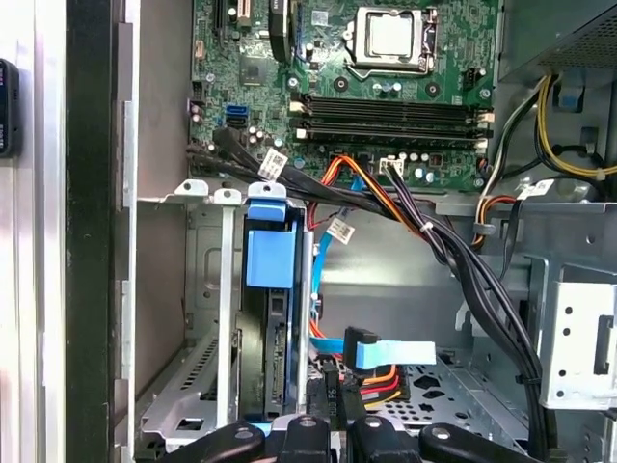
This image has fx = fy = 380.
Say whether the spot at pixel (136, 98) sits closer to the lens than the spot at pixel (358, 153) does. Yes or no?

Yes.

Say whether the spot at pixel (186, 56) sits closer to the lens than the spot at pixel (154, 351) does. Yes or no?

No.

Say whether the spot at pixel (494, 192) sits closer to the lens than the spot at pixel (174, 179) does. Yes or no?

No.

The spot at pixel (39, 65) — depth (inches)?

12.4in.

